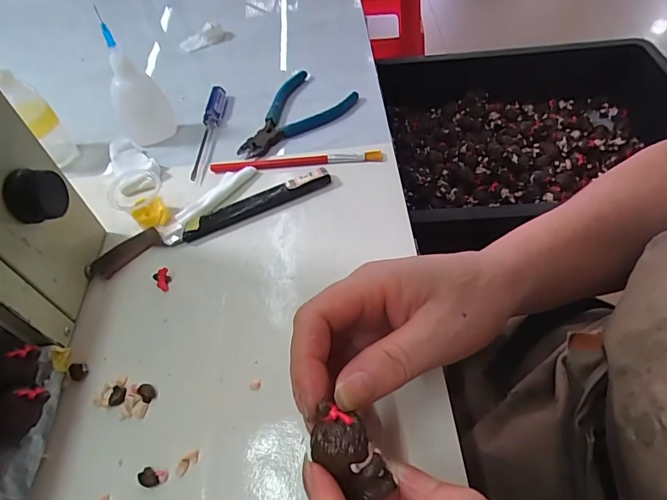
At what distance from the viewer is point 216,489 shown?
22.6cm

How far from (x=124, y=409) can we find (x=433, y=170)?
58.5cm

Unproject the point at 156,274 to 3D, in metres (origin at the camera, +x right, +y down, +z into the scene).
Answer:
(-0.125, 0.017, 0.308)

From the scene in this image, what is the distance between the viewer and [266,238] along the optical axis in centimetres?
32.7

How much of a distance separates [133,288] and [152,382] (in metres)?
0.077

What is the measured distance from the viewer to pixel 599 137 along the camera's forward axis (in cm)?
76.0

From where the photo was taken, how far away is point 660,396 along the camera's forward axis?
0.614ft

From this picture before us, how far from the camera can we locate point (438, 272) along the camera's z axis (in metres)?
0.218

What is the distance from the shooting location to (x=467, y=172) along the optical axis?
2.230 feet

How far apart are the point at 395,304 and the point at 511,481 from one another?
165mm

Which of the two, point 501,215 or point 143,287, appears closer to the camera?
point 143,287

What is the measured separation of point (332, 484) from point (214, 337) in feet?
0.469

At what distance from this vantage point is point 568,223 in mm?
265

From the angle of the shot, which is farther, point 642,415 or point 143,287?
point 143,287

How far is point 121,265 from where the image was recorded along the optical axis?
321 millimetres

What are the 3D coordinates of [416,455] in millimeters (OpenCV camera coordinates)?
(43, 107, 226)

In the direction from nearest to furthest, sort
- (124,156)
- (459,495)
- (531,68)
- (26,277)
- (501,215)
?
(459,495) → (26,277) → (124,156) → (501,215) → (531,68)

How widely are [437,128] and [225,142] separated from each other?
0.480 meters

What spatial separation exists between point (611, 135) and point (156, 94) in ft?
2.465

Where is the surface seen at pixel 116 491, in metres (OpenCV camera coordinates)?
(-0.114, 0.127, 0.230)

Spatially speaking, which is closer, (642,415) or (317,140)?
(642,415)

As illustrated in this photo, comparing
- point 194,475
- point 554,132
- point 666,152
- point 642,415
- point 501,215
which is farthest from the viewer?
point 554,132

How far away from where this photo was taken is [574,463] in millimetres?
289
